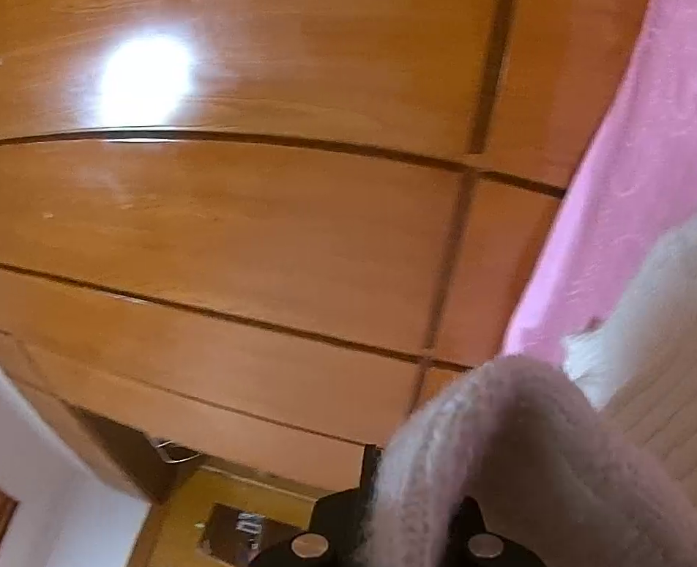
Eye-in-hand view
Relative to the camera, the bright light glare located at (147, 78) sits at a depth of 0.544 metres.
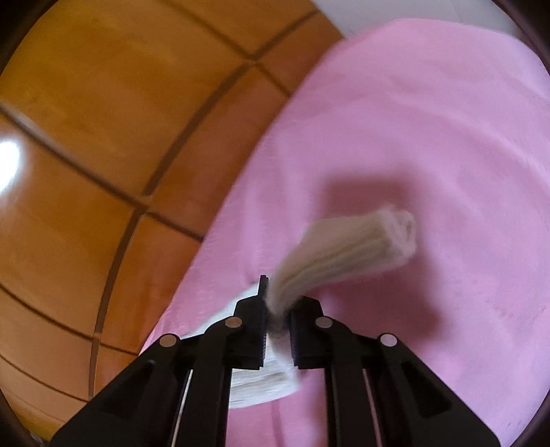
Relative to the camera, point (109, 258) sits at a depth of 0.337 metres.
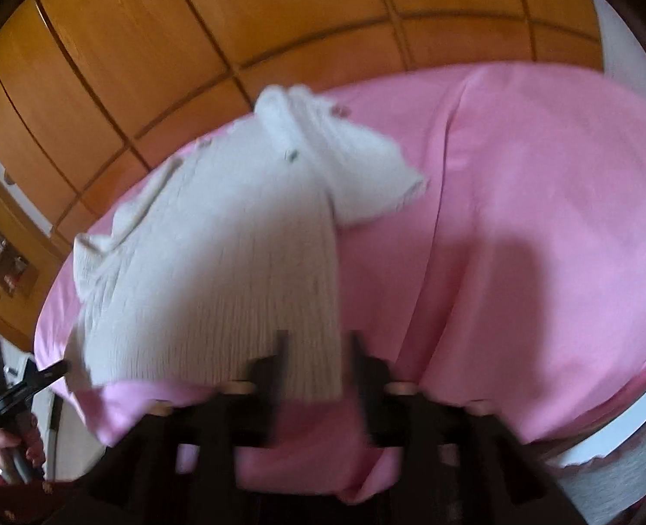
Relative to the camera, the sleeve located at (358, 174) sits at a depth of 0.226 metres.
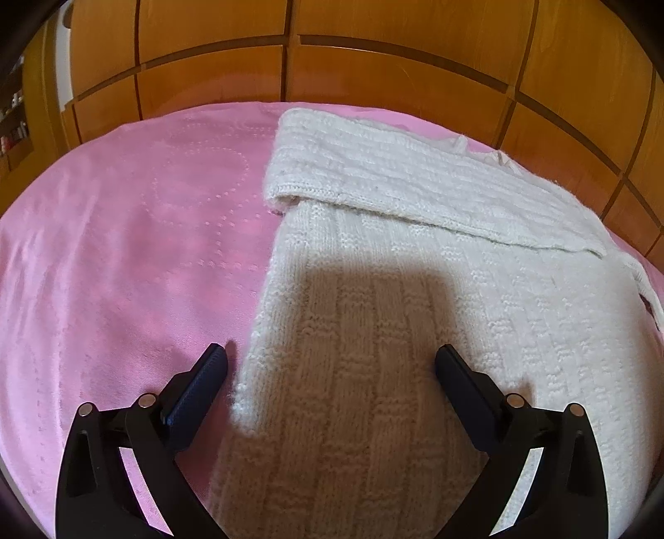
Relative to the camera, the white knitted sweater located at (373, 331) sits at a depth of 0.110 metres.
